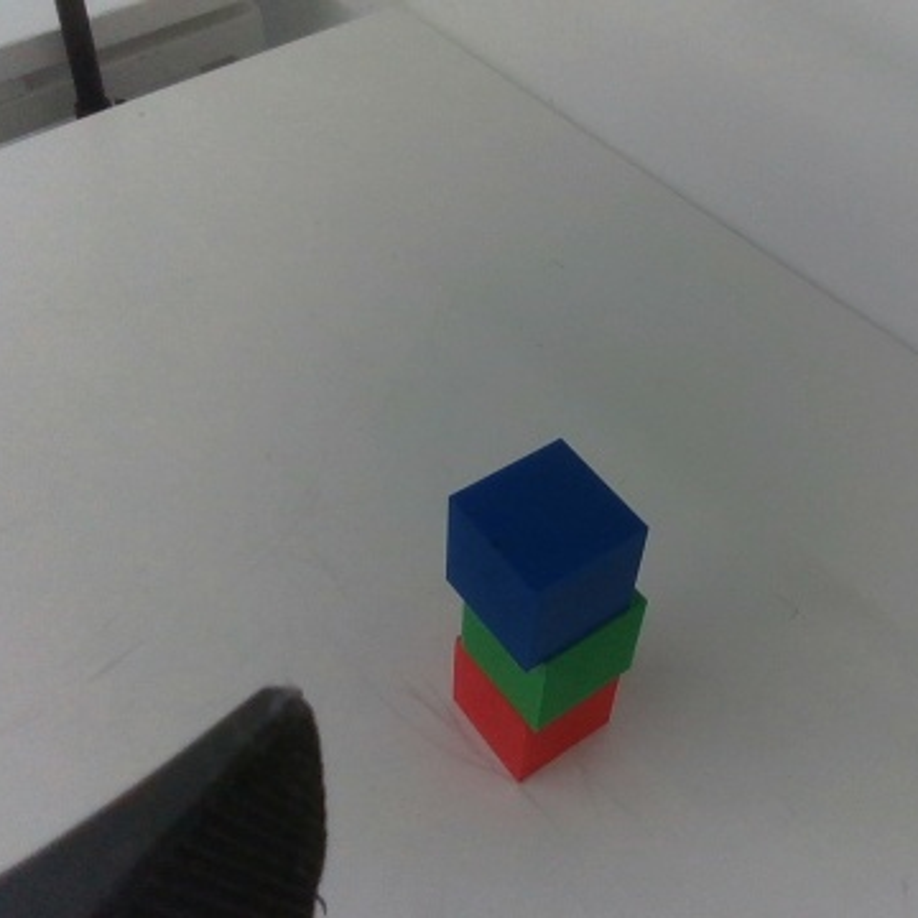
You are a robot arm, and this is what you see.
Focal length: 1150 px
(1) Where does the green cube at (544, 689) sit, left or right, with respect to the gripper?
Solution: left
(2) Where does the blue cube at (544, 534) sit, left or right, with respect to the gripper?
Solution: left
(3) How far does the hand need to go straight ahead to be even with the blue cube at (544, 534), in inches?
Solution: approximately 10.3 in
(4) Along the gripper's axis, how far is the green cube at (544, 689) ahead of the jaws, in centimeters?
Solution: approximately 26.7 cm
